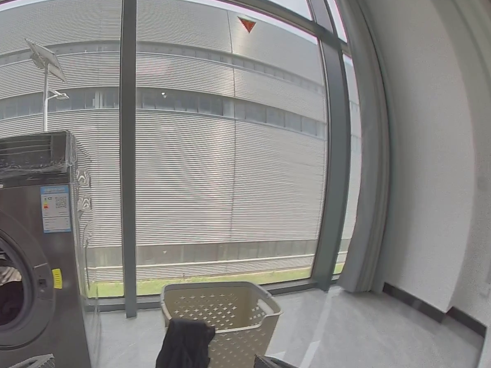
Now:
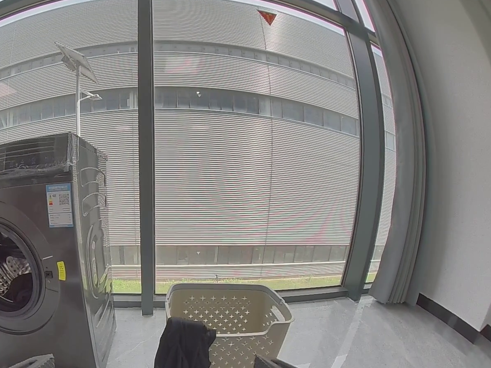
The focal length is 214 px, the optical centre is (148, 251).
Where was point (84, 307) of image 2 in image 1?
[81, 314]
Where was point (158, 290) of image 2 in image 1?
[141, 291]
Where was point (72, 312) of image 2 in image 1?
[69, 322]
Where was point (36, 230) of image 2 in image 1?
[28, 236]
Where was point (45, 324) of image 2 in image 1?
[38, 336]
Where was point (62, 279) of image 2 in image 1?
[58, 287]
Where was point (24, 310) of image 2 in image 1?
[13, 323]
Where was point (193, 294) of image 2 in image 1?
[184, 293]
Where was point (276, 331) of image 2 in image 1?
[268, 324]
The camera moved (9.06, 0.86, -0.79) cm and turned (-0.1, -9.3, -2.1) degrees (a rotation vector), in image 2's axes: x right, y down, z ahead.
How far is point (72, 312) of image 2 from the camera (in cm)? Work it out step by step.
Same point in image 1: (69, 322)
Lens distortion: too large to triangulate
Estimated depth ≈ 60.3 cm
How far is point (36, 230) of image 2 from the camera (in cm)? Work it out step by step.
Same point in image 1: (28, 236)
Lens distortion: too large to triangulate
Estimated depth ≈ 53.4 cm
